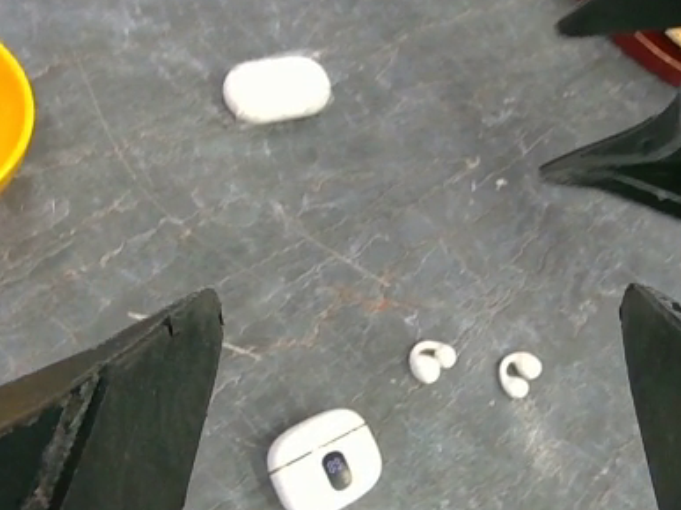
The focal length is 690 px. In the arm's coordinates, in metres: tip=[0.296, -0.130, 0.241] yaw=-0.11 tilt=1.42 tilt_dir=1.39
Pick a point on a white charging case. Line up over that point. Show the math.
White charging case: at (322, 463)
Going straight down, the gripper lands at: (246, 476)
Error right in the picture ≈ 0.032 m
Error up in the picture ≈ 0.005 m
Picture right, in the arm's axes = (cos(yaw), sin(yaw)) = (cos(-0.11), sin(-0.11)) = (0.994, -0.110)
Picture up, in the arm's axes = (-sin(yaw), cos(yaw)) = (0.110, 0.994)
Move = error right * picture right + error up * picture up = 0.032 * (0.994, -0.110) + 0.005 * (0.110, 0.994) = (0.032, 0.001) m
Goal = tip + move = (0.296, -0.130) + (0.032, 0.001) = (0.328, -0.129) m
Distance to move = sqrt(0.032^2 + 0.001^2) = 0.032 m
Lined up before the move (within 0.02 m)? 0.032 >= 0.02, so no
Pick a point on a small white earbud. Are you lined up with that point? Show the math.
Small white earbud: at (428, 357)
Going straight down, the gripper lands at: (246, 476)
Error right in the picture ≈ 0.092 m
Error up in the picture ≈ 0.069 m
Picture right, in the arm's axes = (cos(yaw), sin(yaw)) = (cos(-0.11), sin(-0.11)) = (0.994, -0.110)
Picture up, in the arm's axes = (-sin(yaw), cos(yaw)) = (0.110, 0.994)
Move = error right * picture right + error up * picture up = 0.092 * (0.994, -0.110) + 0.069 * (0.110, 0.994) = (0.099, 0.058) m
Goal = tip + move = (0.296, -0.130) + (0.099, 0.058) = (0.395, -0.072) m
Distance to move = sqrt(0.099^2 + 0.058^2) = 0.115 m
Lined up (within 0.02 m)? 0.115 >= 0.02, so no
